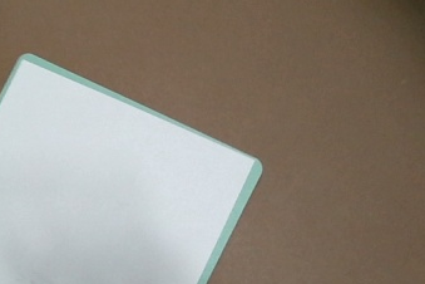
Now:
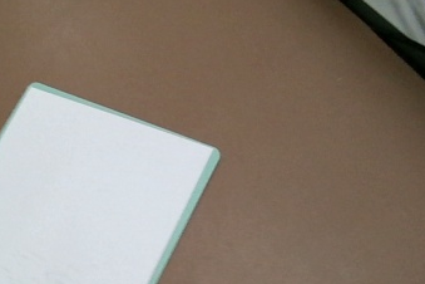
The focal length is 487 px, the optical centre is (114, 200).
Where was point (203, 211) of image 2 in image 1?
[242, 236]
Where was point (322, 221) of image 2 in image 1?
[374, 254]
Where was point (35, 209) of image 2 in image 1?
[41, 222]
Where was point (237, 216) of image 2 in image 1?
[281, 244]
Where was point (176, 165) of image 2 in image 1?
[210, 177]
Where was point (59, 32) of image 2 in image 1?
out of view
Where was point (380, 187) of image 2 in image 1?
out of view
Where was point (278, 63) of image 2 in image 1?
[333, 54]
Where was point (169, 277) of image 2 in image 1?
out of view
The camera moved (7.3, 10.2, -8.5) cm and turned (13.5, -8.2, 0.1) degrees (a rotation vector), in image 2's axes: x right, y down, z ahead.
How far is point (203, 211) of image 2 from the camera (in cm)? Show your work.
Match in image 1: (242, 236)
Lens distortion: small
Corrected for the turn = (242, 236) rotated by (-13.5, 8.2, -0.1) degrees = (329, 361)
Parallax in y = 361 - 211 = 150 px
Pixels from centre = 361 - 200 = 161 px
Depth = (focal length · move down - pixels from centre · move ahead) / parallax = (487 · 10.2 - 161 · (-8.5)) / 150 = (4967.4 - (-1368.5)) / 150 = 6335.9 / 150 = 42.2 cm
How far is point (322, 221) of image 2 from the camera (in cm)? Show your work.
Match in image 1: (374, 254)
Lens distortion: small
Corrected for the turn = (374, 254) rotated by (-13.5, 8.2, -0.1) degrees = (492, 387)
Parallax in x = 492 - 322 = 170 px
Pixels from centre = 492 - 114 = 378 px
Depth = (focal length · move right - pixels from centre · move ahead) / parallax = (487 · 7.3 - 378 · (-8.5)) / 170 = (3555.1 - (-3213)) / 170 = 6768.1 / 170 = 39.8 cm
